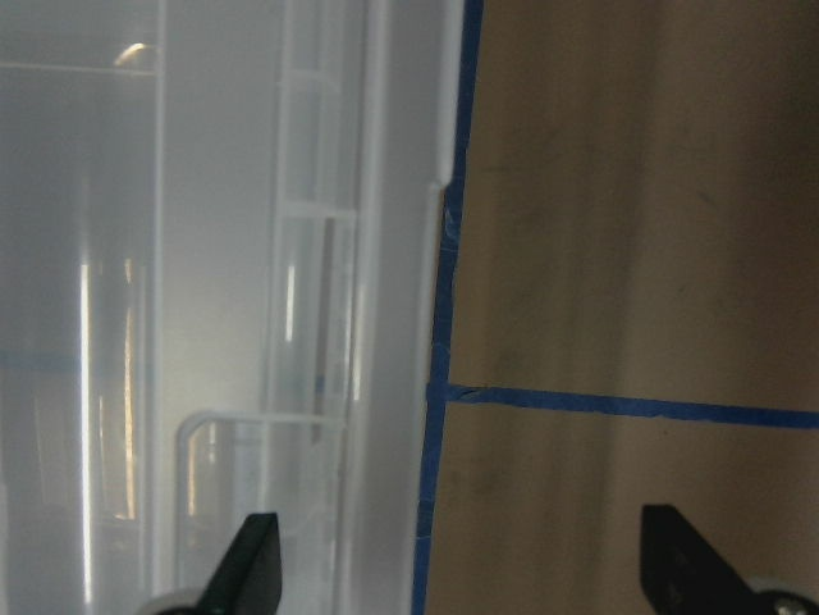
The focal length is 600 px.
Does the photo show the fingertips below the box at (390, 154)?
yes
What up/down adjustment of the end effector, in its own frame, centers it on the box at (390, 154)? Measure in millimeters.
114 mm up
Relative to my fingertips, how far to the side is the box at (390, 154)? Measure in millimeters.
22 mm left
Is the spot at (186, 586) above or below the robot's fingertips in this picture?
below
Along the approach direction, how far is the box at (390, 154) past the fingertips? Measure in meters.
about 0.120 m
